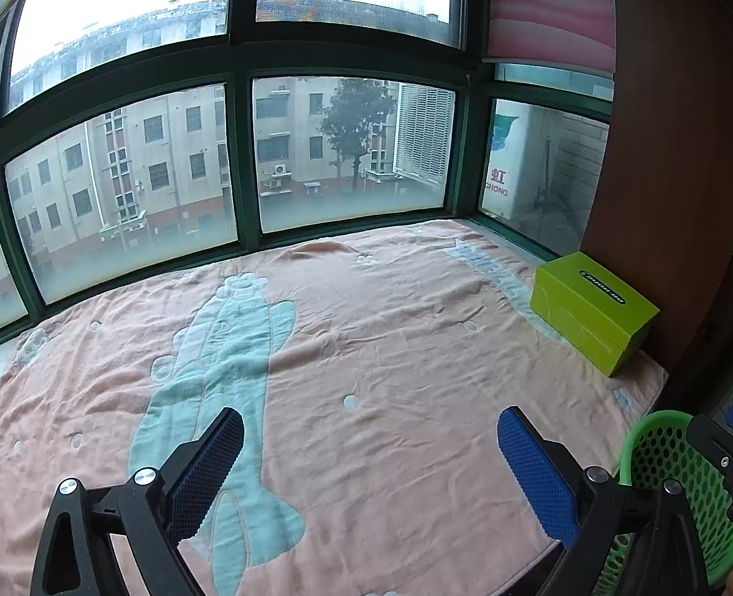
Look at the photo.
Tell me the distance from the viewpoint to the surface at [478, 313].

Around 50.8 cm.

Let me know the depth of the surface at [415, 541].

Around 21.5 cm.

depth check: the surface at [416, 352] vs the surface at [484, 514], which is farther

The surface at [416, 352].

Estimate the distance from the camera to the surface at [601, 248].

Around 47.6 cm.

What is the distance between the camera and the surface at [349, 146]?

Around 71.4 cm.

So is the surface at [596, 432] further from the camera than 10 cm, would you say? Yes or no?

Yes.

